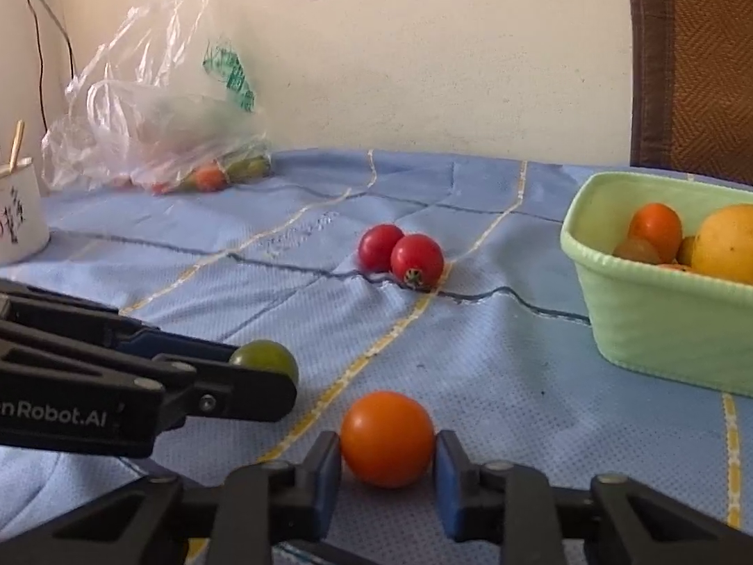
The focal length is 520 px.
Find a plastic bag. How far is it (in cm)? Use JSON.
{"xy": [166, 105], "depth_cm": 48.7}
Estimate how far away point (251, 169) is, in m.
0.563
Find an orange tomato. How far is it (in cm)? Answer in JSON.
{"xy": [388, 438], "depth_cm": 13.6}
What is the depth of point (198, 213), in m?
0.446
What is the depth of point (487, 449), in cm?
17.0
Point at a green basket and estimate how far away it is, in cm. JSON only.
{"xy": [708, 327], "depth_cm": 16.4}
